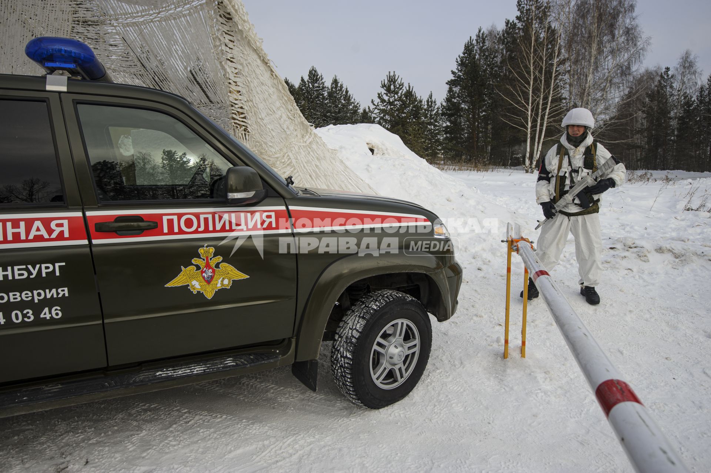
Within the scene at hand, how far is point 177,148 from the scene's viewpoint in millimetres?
2223

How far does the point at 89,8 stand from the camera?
4.52 metres

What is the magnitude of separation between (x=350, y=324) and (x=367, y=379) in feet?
1.19

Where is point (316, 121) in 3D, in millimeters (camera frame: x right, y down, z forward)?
(-3574, -10603, 36938)

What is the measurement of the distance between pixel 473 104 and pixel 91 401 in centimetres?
3371

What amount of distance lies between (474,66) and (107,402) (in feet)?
109

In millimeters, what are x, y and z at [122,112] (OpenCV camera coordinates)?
(-1212, -647, 2080)

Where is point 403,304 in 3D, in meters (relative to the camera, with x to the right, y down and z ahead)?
(0.32, 0.44, 2.62)

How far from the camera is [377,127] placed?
39.6 ft

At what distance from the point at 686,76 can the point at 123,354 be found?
152 ft

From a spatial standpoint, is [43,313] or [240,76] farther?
[240,76]

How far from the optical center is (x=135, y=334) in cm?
204

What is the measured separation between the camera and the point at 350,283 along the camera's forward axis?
2445 mm

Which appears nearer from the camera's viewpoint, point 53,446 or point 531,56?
point 53,446

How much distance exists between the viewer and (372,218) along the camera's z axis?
2.58m

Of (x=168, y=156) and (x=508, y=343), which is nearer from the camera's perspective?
(x=168, y=156)

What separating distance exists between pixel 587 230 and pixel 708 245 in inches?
116

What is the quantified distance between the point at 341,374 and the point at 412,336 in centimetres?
56

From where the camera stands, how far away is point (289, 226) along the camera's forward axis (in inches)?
89.8

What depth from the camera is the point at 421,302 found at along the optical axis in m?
3.02

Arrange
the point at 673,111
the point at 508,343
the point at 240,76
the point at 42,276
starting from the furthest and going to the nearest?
the point at 673,111
the point at 240,76
the point at 508,343
the point at 42,276

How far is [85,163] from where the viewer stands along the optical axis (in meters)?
1.97

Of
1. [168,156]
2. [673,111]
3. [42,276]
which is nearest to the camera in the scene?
[42,276]
